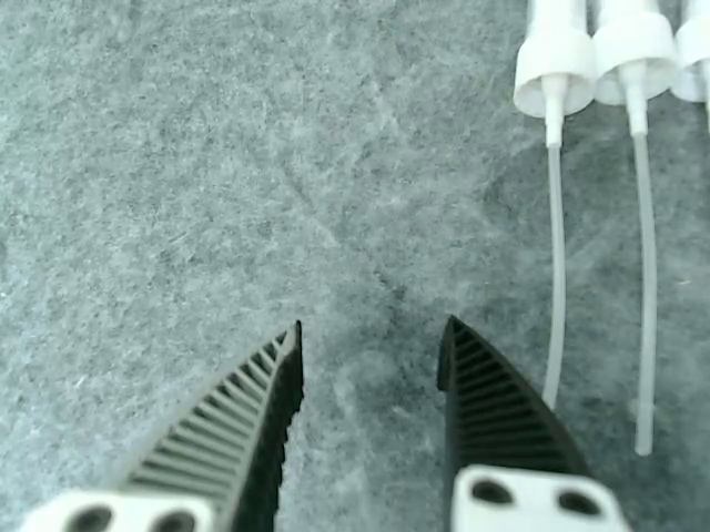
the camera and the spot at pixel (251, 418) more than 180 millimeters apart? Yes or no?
no
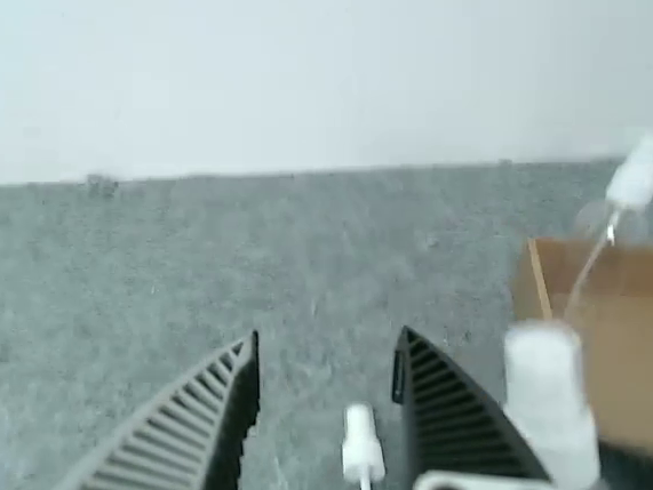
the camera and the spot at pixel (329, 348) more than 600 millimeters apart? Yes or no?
no
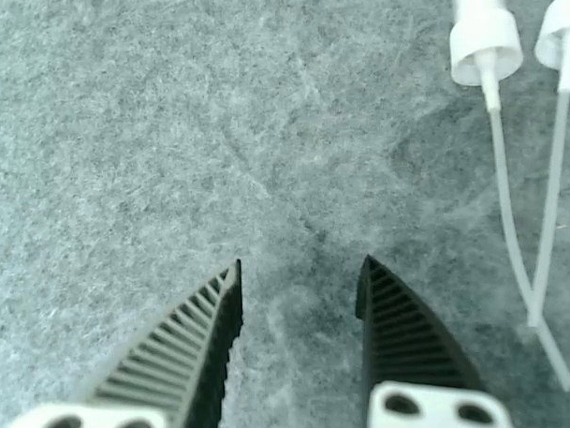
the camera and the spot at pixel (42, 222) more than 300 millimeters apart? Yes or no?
no
